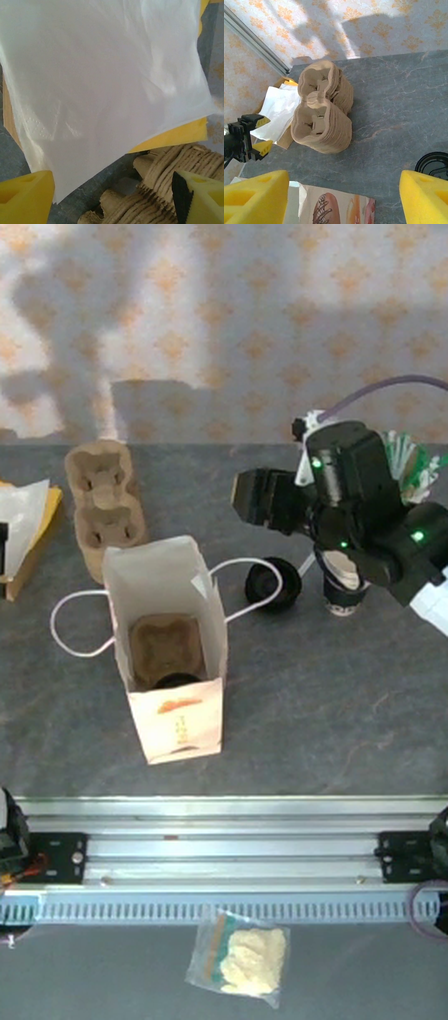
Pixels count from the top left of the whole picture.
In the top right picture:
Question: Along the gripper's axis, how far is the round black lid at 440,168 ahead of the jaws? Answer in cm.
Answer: 19.9 centimeters.

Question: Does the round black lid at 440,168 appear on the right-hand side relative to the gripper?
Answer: Yes.

